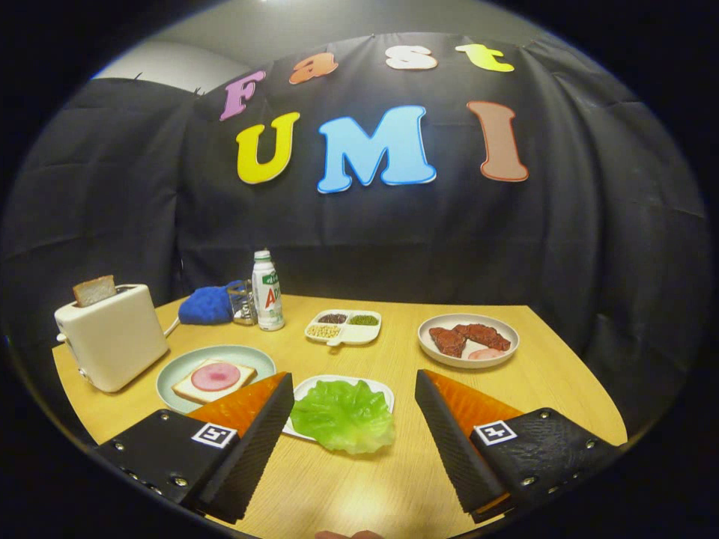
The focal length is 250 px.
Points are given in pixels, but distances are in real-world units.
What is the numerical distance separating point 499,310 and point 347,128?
759mm

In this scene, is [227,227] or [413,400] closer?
[413,400]

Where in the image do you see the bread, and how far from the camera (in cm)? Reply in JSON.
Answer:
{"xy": [214, 380], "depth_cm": 27.0}

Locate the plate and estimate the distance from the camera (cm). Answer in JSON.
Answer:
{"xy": [186, 367], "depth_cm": 30.5}

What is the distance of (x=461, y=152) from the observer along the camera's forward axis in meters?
0.554

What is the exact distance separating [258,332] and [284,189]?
1.749 feet

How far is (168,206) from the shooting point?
0.917 meters

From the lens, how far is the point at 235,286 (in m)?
0.592

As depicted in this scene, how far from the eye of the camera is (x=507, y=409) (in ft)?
0.253

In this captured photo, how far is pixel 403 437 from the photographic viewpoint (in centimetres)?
21.7

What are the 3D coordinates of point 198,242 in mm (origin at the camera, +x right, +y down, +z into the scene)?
(-730, -146, 935)

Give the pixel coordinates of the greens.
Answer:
(343,415)

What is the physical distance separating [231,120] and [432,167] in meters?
0.937

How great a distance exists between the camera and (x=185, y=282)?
1.024 meters

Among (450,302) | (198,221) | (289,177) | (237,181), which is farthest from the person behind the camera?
(198,221)

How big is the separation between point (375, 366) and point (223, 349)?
0.891 feet

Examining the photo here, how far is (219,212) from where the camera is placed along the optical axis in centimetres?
86.7

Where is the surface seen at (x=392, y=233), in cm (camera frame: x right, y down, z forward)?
(8.9, -11.5, 66.3)

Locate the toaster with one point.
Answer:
[112, 337]

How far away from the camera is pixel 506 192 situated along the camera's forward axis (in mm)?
547

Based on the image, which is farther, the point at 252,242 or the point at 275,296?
the point at 252,242
